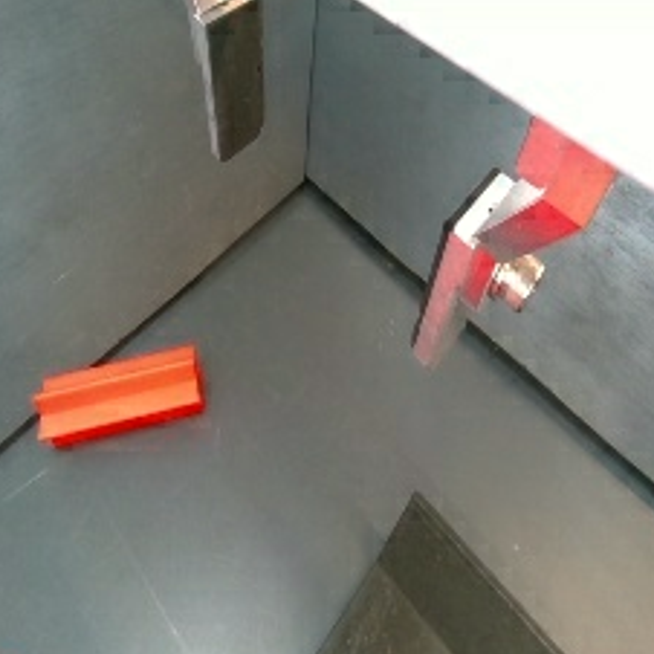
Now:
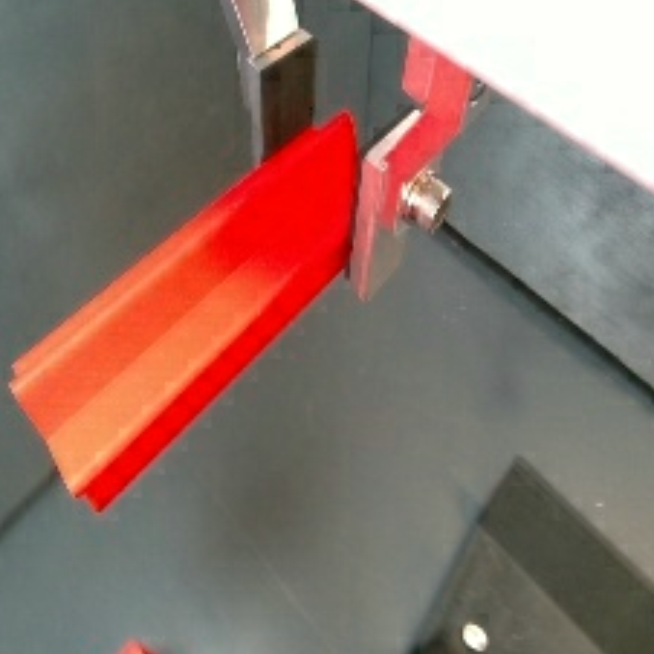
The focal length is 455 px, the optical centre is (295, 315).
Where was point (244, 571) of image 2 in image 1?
[126, 597]
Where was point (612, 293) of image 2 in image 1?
[543, 319]
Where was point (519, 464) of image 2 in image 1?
[416, 501]
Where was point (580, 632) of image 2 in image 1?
out of view
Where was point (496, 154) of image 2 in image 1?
[429, 171]
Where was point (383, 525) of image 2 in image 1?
[277, 557]
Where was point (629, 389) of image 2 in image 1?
[562, 422]
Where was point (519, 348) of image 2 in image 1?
[446, 375]
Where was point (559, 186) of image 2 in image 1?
hidden
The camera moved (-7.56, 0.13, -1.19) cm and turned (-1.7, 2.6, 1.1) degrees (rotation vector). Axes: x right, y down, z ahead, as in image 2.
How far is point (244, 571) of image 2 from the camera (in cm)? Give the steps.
Same point in image 1: (126, 597)
Lens distortion: small, but non-square pixels can throw off triangulation
Depth by eye ≈ 26.8 cm
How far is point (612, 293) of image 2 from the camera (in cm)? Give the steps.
Same point in image 1: (543, 319)
Lens distortion: small
With the camera's turn undone = (543, 319) rotated by (1.7, -2.6, -1.1) degrees = (517, 301)
Disparity in x = 517 - 612 = -95 px
Pixels from centre = 517 - 295 = 222 px
Depth = (focal length × move right - pixels from centre × move ahead) / disparity = (455 × (-7.56) - 222 × (-1.19)) / (-95) = (-3439.8 - (-264.18)) / (-95) = -3175.62 / (-95) = 33.4 cm
